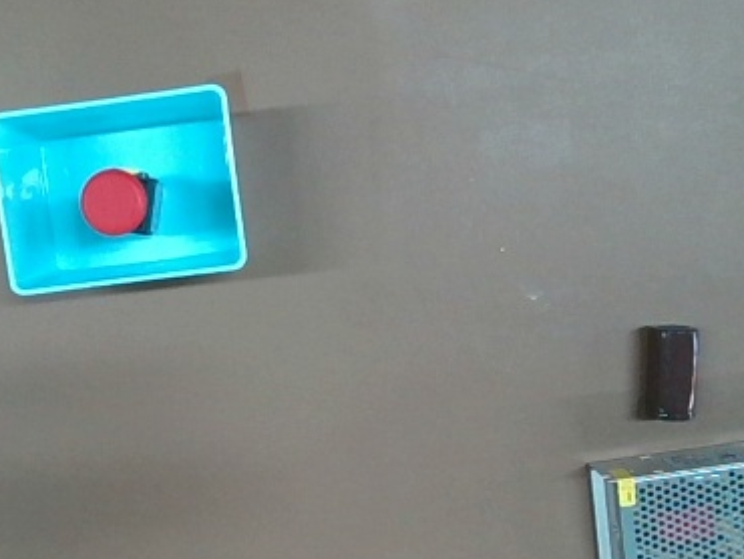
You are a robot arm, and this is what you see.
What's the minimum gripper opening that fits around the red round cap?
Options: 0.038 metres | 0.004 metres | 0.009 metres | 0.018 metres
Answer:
0.038 metres
